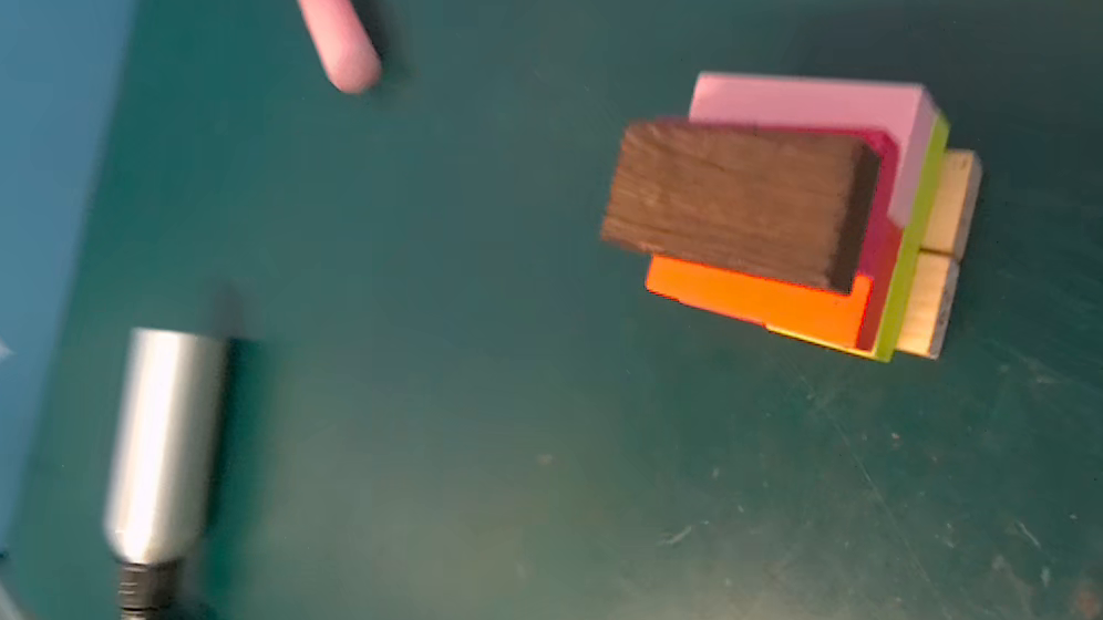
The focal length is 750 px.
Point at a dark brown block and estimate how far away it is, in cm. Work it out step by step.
Location: (738, 197)
Edges: (617, 166), (867, 219)
Span in pixels = sqrt((867 - 617)^2 + (219 - 166)^2) = 256 px
True span ≈ 6.0 cm
Distance = focal length * true span / span in pixels = 750 * 6.0 / 256 = 17.6 cm
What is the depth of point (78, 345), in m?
0.57
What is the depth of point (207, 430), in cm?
40.6
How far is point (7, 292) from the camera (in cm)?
59.0
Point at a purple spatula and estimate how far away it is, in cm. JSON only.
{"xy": [323, 3], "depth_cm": 37.4}
